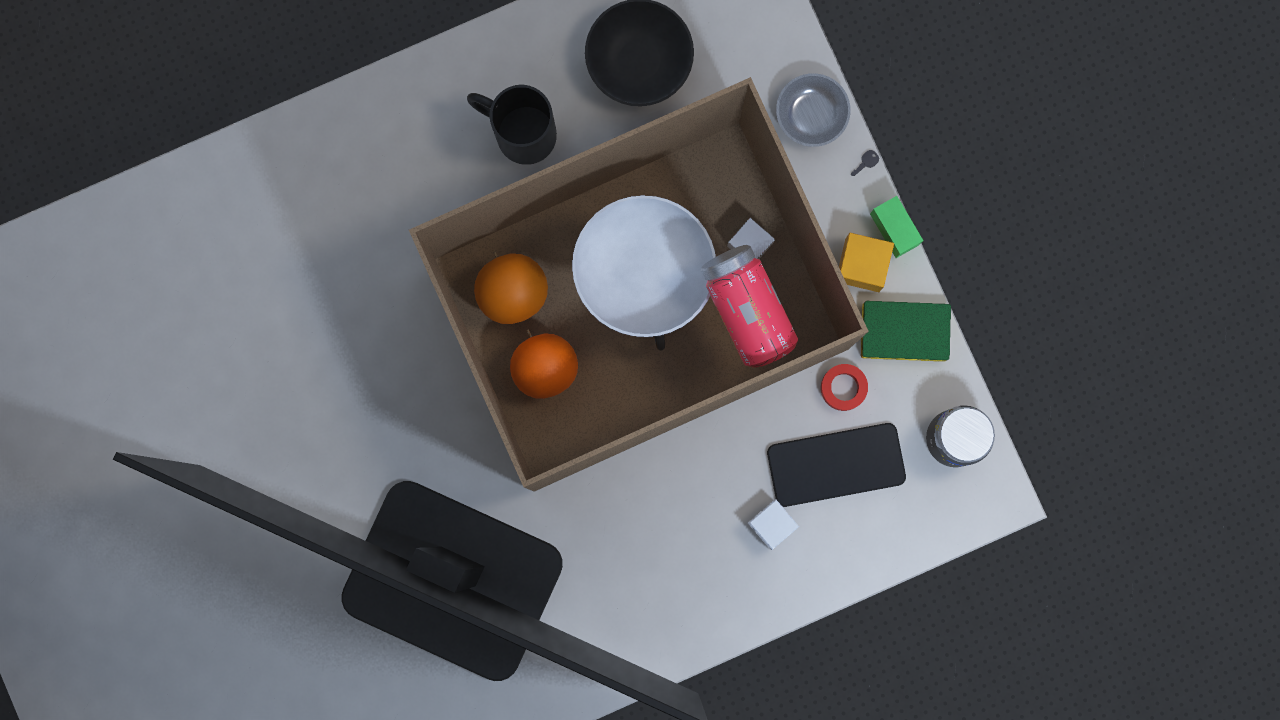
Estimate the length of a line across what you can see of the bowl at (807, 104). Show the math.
Physical span: about 8.4 cm
Opposite edges: (787, 84), (838, 135)
Span in the image = sqrt((838 - 787)^2 + (135 - 84)^2) = 72 px
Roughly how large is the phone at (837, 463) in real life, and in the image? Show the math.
Physical span: about 15.1 cm
Opposite edges: (772, 476), (901, 452)
Span in the image = sqrt((901 - 772)^2 + (476 - 452)^2) = 131 px
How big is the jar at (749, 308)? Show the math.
Physical span: about 12.9 cm
Opposite edges: (723, 253), (775, 360)
Span in the image = sqrt((775 - 723)^2 + (360 - 253)^2) = 119 px
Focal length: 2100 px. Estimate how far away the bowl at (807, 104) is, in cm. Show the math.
Depth = focal length * physical span / span in the image = 2100 * 8.4 / 72 = 245.0 cm
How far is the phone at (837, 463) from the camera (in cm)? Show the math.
Depth = focal length * physical span / span in the image = 2100 * 15.1 / 131 = 242.1 cm
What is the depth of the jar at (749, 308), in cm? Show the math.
Depth = focal length * physical span / span in the image = 2100 * 12.9 / 119 = 227.6 cm
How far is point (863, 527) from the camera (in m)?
2.43
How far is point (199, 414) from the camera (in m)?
2.44
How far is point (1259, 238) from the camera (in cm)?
328.5
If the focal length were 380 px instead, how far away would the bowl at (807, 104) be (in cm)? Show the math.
Depth = focal length * physical span / span in the image = 380 * 8.4 / 72 = 44.3 cm
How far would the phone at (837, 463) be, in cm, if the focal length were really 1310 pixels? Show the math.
Depth = focal length * physical span / span in the image = 1310 * 15.1 / 131 = 151.0 cm
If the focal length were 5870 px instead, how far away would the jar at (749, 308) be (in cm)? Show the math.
Depth = focal length * physical span / span in the image = 5870 * 12.9 / 119 = 636.3 cm
